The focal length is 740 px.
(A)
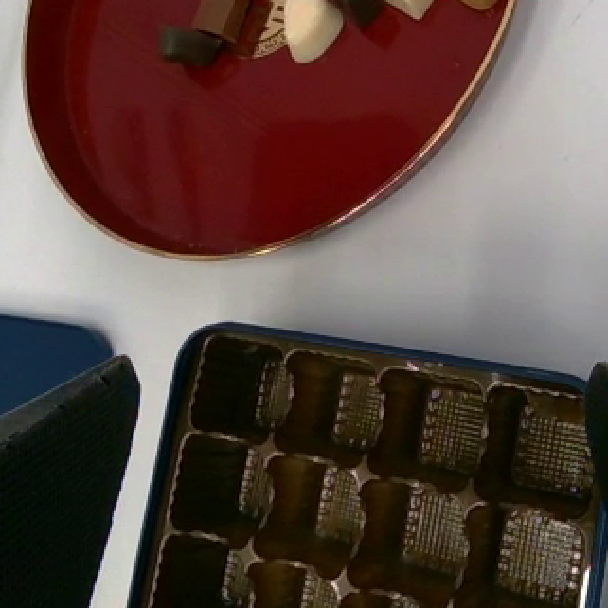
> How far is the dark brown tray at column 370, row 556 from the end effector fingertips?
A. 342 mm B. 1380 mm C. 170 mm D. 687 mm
C. 170 mm
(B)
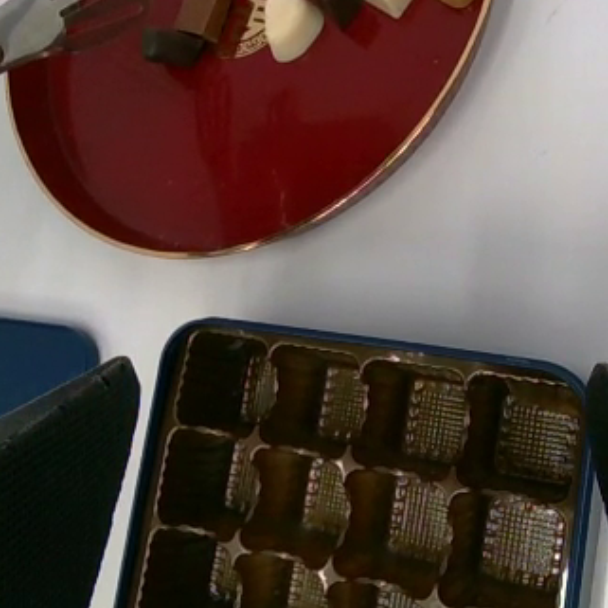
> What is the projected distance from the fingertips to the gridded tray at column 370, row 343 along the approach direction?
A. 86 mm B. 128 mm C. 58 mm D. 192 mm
A. 86 mm
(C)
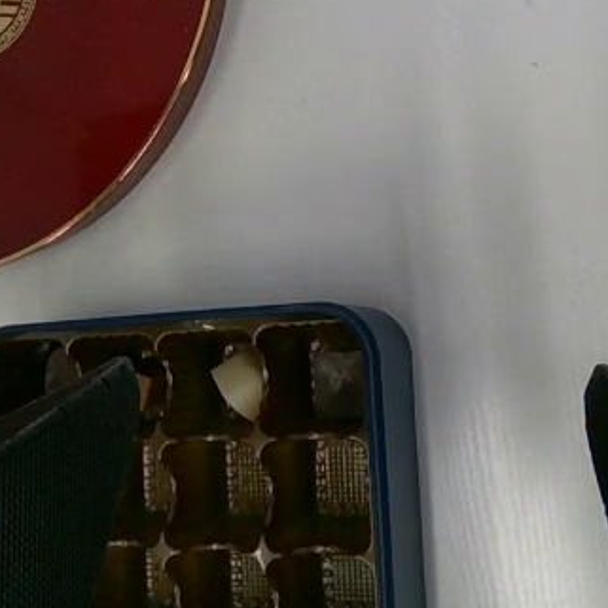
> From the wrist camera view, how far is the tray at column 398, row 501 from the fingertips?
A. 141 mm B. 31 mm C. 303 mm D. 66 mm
A. 141 mm
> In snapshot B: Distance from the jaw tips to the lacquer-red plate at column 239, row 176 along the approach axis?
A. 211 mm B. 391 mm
A. 211 mm
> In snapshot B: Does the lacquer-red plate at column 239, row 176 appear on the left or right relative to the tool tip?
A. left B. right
A. left
